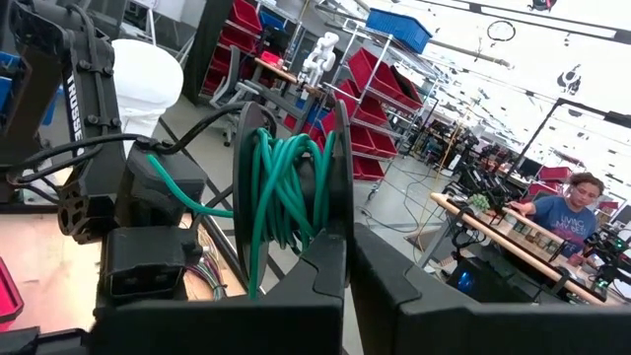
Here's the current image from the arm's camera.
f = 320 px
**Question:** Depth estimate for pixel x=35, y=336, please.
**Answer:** 0.19 metres

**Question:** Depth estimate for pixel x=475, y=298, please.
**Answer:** 2.21 metres

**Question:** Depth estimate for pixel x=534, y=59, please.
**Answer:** 4.45 metres

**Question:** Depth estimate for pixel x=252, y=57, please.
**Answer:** 3.86 metres

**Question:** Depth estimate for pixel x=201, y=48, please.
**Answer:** 4.04 metres

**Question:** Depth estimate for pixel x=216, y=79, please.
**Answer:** 4.28 metres

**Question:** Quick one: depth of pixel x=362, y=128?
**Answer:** 3.33 metres

